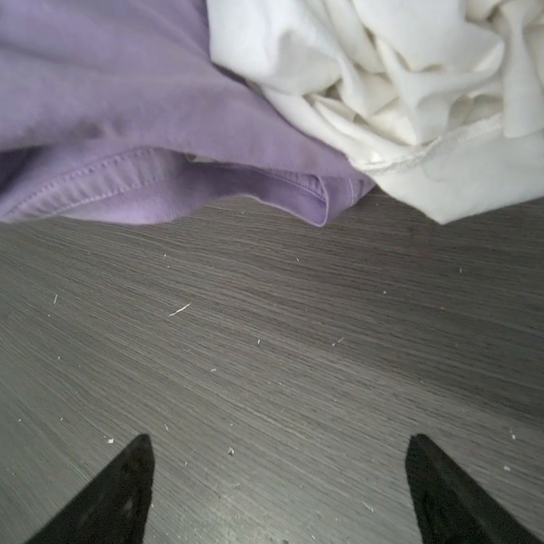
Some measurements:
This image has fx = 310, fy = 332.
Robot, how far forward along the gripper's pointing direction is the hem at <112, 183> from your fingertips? About 4.1cm
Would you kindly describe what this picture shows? A piece of purple cloth and a crumpled white cloth lie on a dark wood-grain surface dotted with small bits of debris, with two dark gripper fingers at the bottom edge.
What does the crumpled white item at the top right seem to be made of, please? Fabric
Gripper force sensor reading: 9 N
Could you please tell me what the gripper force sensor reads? 9 N
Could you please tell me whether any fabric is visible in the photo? Yes, there is fabric visible at the top of the photo.
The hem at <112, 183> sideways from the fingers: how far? Left 5.5cm
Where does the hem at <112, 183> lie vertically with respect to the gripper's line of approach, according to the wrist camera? Up 6.7cm
